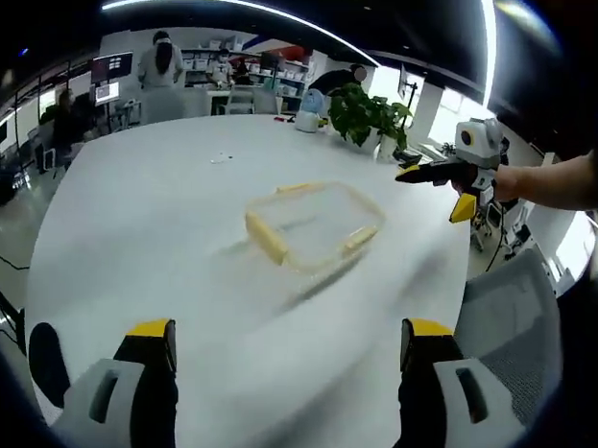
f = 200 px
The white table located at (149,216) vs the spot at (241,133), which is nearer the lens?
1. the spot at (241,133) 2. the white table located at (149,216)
2
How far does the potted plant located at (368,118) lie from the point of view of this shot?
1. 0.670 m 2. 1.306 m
1
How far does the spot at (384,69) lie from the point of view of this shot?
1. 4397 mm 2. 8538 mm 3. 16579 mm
1
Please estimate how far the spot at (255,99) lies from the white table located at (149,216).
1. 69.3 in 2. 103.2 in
2
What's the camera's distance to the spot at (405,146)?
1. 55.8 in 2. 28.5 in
2
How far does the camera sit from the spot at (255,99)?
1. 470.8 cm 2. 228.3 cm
2
